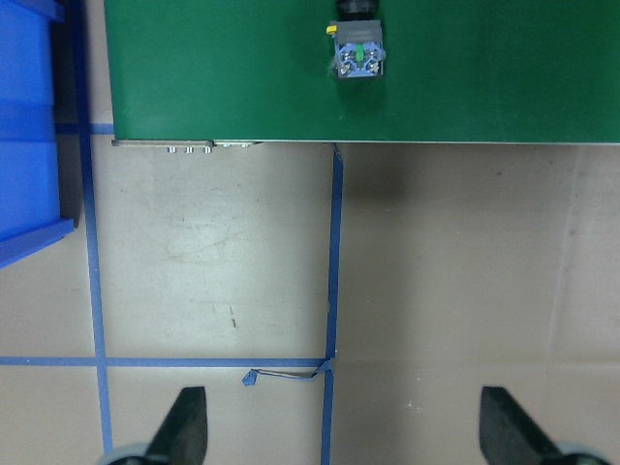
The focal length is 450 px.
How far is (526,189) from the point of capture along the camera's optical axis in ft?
1.50

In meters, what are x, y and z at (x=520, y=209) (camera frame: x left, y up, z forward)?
(-0.212, 0.023, 0.461)

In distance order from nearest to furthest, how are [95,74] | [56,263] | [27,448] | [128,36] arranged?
[128,36] → [95,74] → [56,263] → [27,448]

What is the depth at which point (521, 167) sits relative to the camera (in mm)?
451

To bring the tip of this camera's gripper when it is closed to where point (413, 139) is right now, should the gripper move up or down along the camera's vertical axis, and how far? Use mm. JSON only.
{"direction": "up", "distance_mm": 135}

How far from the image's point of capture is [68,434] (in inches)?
19.52

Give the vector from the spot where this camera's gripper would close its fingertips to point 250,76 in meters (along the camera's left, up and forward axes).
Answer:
(0.063, 0.182, 0.196)

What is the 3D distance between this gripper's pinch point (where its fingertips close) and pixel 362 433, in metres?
0.39

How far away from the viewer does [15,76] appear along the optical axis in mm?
354

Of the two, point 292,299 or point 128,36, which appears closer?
point 128,36

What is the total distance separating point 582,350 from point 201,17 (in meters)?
0.51

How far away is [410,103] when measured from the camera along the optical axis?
1.203 ft

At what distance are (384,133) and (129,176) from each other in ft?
0.82

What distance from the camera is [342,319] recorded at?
18.90 inches

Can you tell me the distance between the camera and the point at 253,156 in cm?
44.1

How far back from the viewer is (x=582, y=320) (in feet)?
1.61

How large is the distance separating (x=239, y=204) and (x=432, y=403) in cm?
30.8

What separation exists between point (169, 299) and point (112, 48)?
246 millimetres

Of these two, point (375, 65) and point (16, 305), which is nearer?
point (375, 65)

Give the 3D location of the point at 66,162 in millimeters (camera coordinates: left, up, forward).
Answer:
(241, 68, 435)

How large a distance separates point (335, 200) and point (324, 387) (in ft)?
0.68

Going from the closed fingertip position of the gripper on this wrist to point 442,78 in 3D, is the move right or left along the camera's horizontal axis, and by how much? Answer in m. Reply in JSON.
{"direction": "right", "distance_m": 0.092}

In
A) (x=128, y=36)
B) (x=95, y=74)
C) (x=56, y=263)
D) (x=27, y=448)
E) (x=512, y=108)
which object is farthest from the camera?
(x=27, y=448)

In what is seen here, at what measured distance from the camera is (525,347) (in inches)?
19.43

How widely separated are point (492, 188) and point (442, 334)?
16.5 cm

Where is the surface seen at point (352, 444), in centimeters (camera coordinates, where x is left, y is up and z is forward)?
(-4.3, -24.3, 51.2)

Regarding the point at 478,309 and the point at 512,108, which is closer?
the point at 512,108
